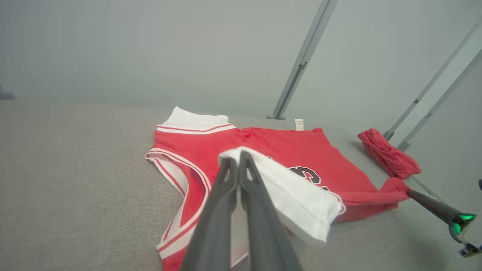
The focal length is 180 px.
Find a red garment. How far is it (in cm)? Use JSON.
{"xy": [397, 163], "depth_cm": 44.0}
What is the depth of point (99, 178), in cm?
22.2
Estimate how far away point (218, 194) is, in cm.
7.5
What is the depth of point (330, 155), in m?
0.43
